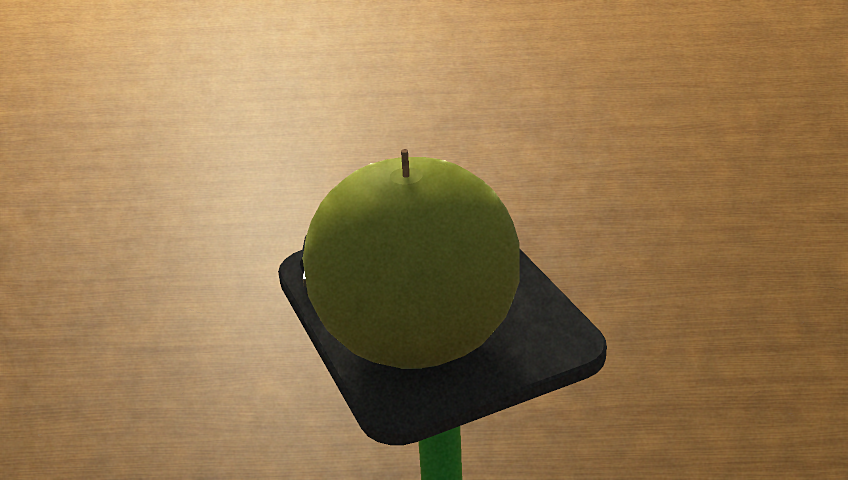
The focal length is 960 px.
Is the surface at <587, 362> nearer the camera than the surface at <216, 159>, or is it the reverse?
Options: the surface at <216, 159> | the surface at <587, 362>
the surface at <587, 362>
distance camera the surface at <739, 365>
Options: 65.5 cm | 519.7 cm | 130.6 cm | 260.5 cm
65.5 cm
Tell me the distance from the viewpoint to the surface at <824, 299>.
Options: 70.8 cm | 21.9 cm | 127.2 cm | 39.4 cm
70.8 cm
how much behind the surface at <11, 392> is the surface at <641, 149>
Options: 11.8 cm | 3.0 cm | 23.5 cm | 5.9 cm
23.5 cm
